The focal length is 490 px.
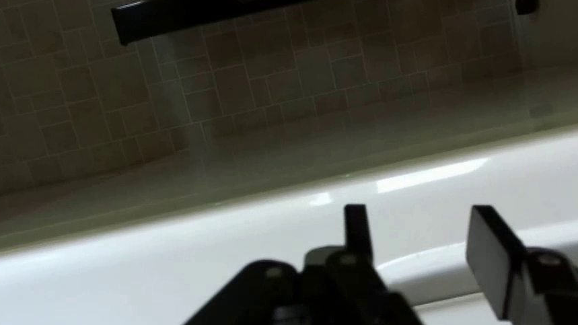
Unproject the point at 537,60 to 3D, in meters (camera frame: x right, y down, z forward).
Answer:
(0.525, -0.216, 1.012)

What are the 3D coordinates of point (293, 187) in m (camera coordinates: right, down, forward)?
(0.003, 0.012, 0.244)

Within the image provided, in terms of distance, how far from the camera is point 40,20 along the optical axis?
118.7 cm

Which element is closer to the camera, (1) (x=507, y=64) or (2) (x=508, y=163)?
(2) (x=508, y=163)

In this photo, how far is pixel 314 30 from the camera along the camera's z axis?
1.147 metres

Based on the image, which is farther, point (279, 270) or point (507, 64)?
point (507, 64)

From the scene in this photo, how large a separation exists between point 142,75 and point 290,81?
0.342m

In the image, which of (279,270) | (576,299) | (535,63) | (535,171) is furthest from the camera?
(535,63)

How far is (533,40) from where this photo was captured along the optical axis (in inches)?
39.79

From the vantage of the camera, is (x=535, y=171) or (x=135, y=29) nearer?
(x=535, y=171)

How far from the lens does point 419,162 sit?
237 millimetres

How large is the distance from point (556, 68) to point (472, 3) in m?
0.306

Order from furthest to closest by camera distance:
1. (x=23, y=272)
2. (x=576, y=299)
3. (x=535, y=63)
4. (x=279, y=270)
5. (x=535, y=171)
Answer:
1. (x=535, y=63)
2. (x=23, y=272)
3. (x=535, y=171)
4. (x=279, y=270)
5. (x=576, y=299)

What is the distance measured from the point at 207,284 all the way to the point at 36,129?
1.130 m

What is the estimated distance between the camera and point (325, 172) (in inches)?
9.90

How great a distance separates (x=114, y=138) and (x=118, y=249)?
3.356 feet

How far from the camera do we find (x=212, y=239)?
0.810 feet

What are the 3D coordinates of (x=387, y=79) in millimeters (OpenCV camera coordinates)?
(232, -195, 1152)

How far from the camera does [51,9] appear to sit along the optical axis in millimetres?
1181

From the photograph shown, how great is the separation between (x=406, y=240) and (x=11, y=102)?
1220mm

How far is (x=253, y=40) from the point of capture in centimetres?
115.9

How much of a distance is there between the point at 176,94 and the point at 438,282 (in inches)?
40.37

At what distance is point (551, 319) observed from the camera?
90mm
